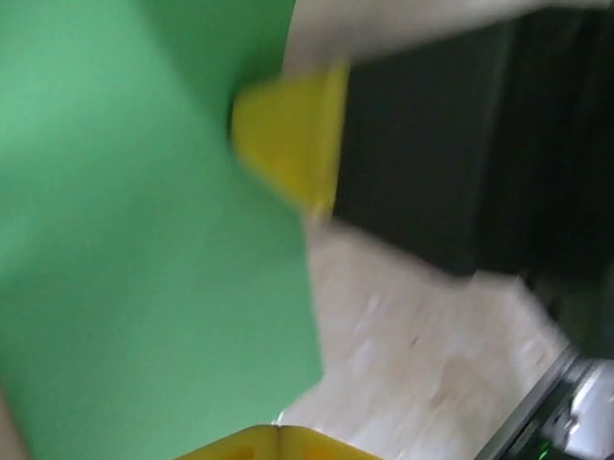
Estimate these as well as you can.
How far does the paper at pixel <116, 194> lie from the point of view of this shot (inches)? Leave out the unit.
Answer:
4.9
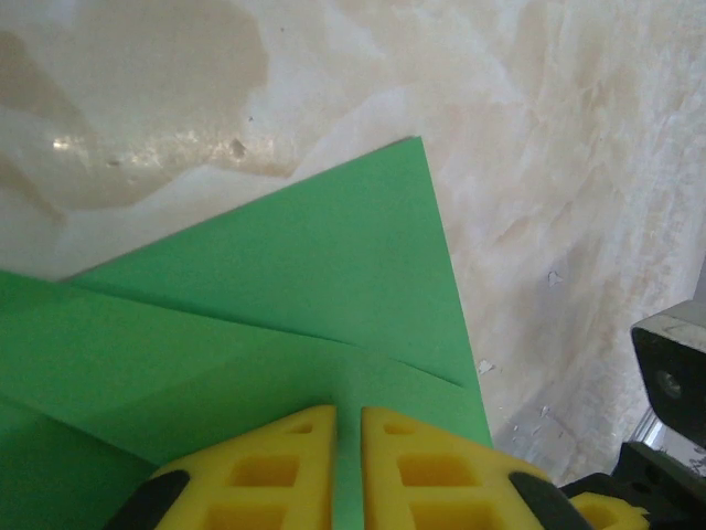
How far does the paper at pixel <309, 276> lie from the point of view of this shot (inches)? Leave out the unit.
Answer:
3.2
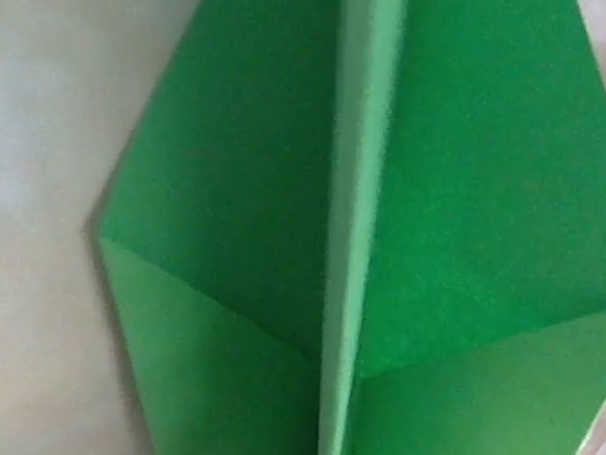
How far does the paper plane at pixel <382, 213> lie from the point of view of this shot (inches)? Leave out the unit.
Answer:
3.3
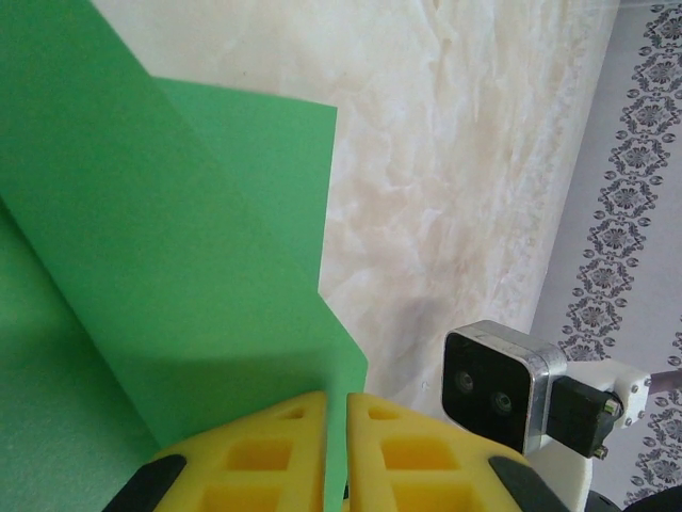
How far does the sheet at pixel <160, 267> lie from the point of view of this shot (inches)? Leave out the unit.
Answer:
2.5
